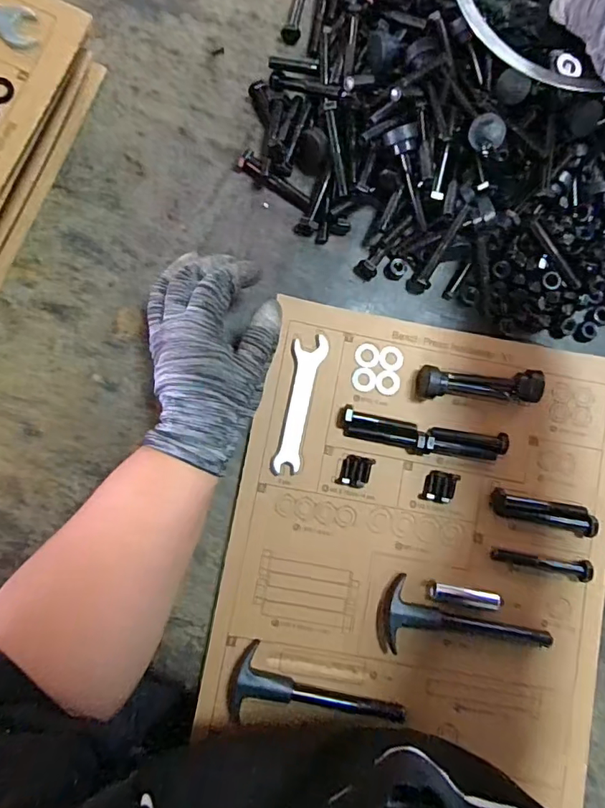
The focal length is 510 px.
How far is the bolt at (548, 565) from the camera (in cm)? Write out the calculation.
Opposite edges: (490, 558), (594, 572)
Physical span parallel to the image plane ≈ 8.3 cm
Span in the image = √((594 − 490)² + (572 − 558)²) = 105 px
Distance from the camera = focal length × physical span ÷ span in the image = 510 × 8.3 ÷ 105 = 40.3 cm
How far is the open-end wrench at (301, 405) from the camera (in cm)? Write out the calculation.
Opposite edges: (317, 334), (291, 474)
Physical span parallel to the image plane ≈ 11.4 cm
Span in the image = √((317 − 291)² + (474 − 334)²) = 142 px
Distance from the camera = focal length × physical span ÷ span in the image = 510 × 11.4 ÷ 142 = 40.9 cm
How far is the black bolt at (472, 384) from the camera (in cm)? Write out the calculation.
Opposite edges: (414, 382), (545, 386)
Physical span parallel to the image plane ≈ 10.4 cm
Span in the image = √((545 − 414)² + (386 − 382)²) = 131 px
Distance from the camera = focal length × physical span ÷ span in the image = 510 × 10.4 ÷ 131 = 40.5 cm
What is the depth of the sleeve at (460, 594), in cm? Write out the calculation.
Opposite edges: (427, 590), (503, 604)
Physical span parallel to the image plane ≈ 6.0 cm
Span in the image = √((503 − 427)² + (604 − 590)²) = 77 px
Distance from the camera = focal length × physical span ÷ span in the image = 510 × 6.0 ÷ 77 = 39.7 cm
